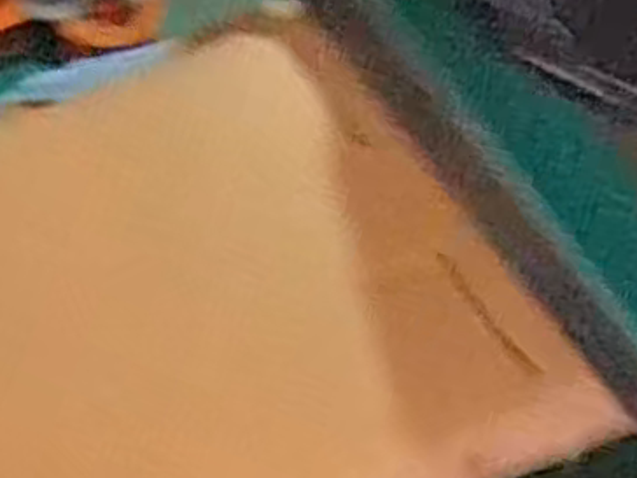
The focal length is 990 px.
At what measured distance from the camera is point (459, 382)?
898 mm

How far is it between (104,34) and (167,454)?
0.951 metres

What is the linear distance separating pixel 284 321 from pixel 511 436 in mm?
224

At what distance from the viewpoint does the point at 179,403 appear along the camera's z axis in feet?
2.908

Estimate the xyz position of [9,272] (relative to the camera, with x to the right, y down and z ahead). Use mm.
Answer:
(-287, 29, 892)

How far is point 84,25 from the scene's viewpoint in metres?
1.619

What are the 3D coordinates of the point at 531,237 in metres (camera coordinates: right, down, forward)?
(0.072, 0.000, 0.363)

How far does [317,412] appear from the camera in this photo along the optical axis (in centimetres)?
89.3

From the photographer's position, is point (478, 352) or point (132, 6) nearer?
point (478, 352)

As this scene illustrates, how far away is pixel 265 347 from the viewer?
0.919m

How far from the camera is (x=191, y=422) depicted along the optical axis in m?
0.880

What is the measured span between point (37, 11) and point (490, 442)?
1.079 m

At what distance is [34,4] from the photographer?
1.600m

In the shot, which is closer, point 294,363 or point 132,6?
point 294,363

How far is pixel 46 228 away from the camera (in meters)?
0.924

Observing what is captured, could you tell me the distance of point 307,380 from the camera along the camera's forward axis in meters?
0.904

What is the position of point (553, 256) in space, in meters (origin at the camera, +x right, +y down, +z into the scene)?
(0.078, 0.007, 0.357)

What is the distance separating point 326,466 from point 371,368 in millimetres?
99

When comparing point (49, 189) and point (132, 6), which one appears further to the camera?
point (132, 6)

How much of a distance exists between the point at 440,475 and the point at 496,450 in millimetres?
55

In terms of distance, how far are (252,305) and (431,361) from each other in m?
0.169
